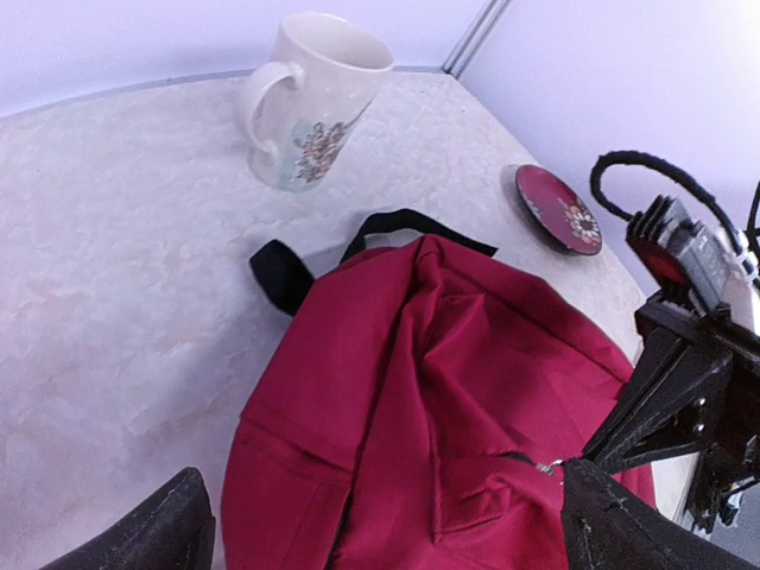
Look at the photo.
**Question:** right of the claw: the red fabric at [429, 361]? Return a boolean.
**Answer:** true

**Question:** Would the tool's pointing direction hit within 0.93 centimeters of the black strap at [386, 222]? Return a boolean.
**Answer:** false

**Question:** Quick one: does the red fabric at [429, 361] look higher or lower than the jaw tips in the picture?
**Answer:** higher

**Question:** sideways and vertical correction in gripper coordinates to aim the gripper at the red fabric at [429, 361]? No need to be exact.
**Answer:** 3 centimeters right; 6 centimeters down

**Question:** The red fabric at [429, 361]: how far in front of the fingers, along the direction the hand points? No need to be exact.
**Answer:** 13 centimeters

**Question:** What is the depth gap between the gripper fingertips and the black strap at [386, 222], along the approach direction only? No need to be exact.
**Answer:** 28 centimeters

